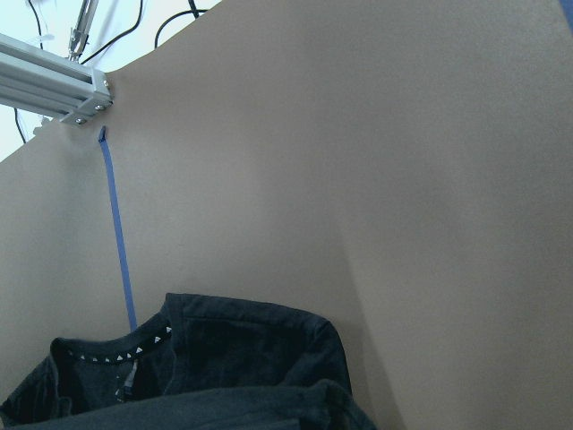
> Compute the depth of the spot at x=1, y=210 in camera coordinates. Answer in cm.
54.2 centimetres
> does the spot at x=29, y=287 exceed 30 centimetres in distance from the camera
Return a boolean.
True
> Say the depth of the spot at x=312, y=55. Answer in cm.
31.1 centimetres
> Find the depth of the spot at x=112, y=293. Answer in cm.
41.3 centimetres
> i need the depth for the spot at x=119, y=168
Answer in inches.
16.6 inches
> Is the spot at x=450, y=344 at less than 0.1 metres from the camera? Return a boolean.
False
